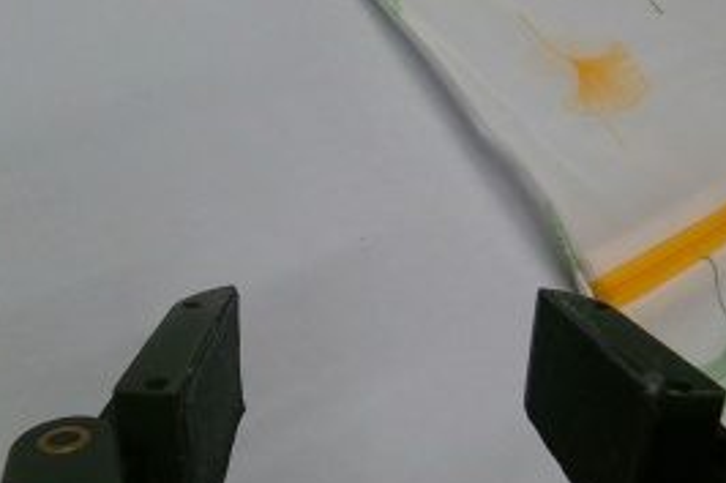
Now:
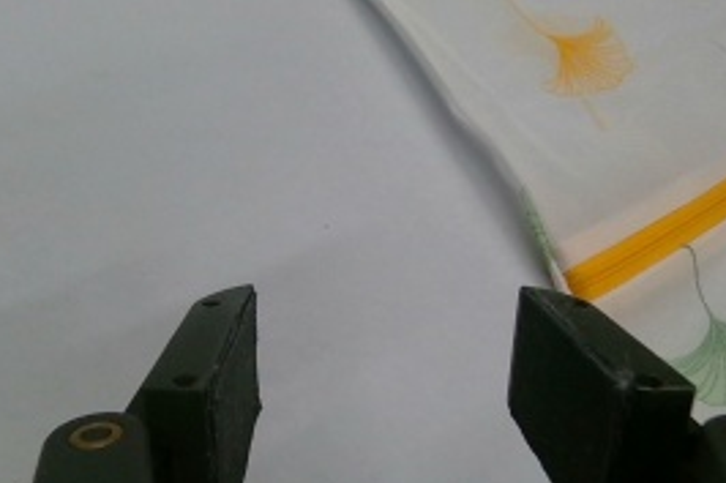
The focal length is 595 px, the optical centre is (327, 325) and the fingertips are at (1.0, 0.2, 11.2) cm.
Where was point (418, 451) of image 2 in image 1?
[436, 455]
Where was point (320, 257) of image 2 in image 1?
[341, 267]
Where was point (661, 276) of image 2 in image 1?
[683, 287]
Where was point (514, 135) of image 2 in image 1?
[538, 151]
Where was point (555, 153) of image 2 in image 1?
[578, 169]
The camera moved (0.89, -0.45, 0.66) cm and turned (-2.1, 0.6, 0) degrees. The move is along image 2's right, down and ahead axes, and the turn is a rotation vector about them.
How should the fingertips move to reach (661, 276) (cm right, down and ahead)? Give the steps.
In image 1: (683, 287)
Lens distortion: small
Corrected for the turn = (683, 287) rotated by (2.1, -0.6, 0) degrees = (676, 265)
Shift in x = 676 − 661 = 15 px
Pixels from centre = 676 − 327 = 349 px
Depth = (focal length × move right − pixels from centre × move ahead) / shift = (595 × 0.89 − 349 × 0.66) / 15 = (529.55 − 230.34) / 15 = 299.21 / 15 = 19.9 cm
Right of the camera = (x − centre x) × depth / focal length = (661 − 327) × 19.9 / 595 = 11.2 cm
Down from the camera = (y − centre y) × depth / focal length = (276 − 325) × 19.9 / 595 = -1.6 cm
Offset = (right, down, depth) − fingertips = (11.2, -1.6, 19.9) − (1.0, 0.2, 11.2) = (10.2, -1.8, 8.7) cm
Between the fingers? no
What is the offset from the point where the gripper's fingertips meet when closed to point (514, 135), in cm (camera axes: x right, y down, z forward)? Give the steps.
In image 1: (538, 151)
Lens distortion: small
Corrected for the turn = (538, 151) rotated by (2.1, -0.6, 0) degrees = (533, 128)
Shift in x = 533 − 514 = 19 px
Pixels from centre = 533 − 327 = 206 px
Depth = (focal length × move right − pixels from centre × move ahead) / shift = (595 × 0.89 − 206 × 0.66) / 19 = (529.55 − 135.96) / 19 = 393.59 / 19 = 20.7 cm
Right of the camera = (x − centre x) × depth / focal length = (514 − 327) × 20.7 / 595 = 6.5 cm
Down from the camera = (y − centre y) × depth / focal length = (135 − 325) × 20.7 / 595 = -6.6 cm
Offset = (right, down, depth) − fingertips = (6.5, -6.6, 20.7) − (1.0, 0.2, 11.2) = (5.5, -6.8, 9.5) cm
Between the fingers? no
